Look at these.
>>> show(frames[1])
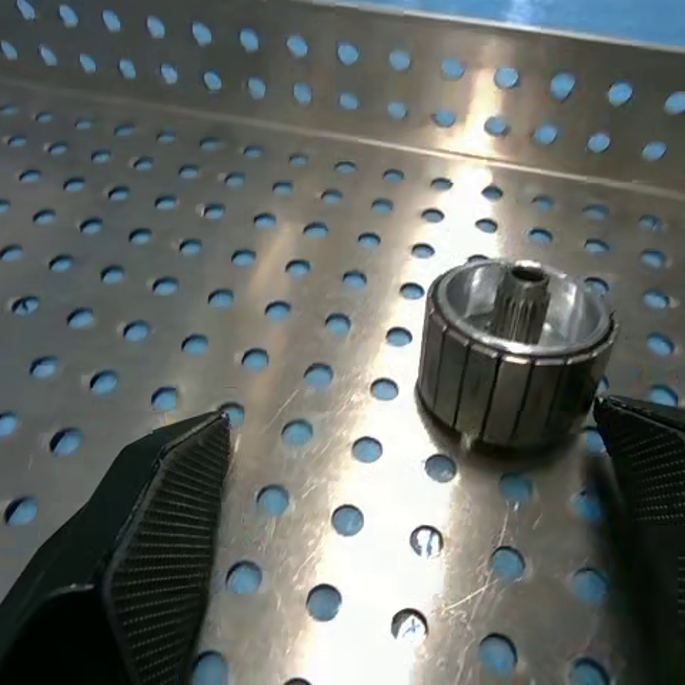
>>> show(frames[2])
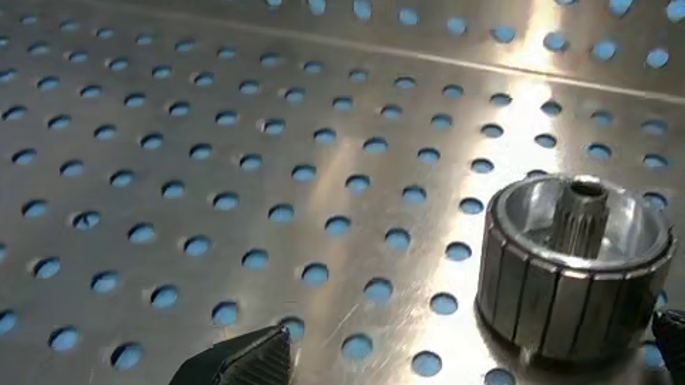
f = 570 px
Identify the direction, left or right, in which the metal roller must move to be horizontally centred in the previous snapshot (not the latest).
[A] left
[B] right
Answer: [A] left
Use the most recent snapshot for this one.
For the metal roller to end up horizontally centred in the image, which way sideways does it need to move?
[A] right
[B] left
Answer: [B] left
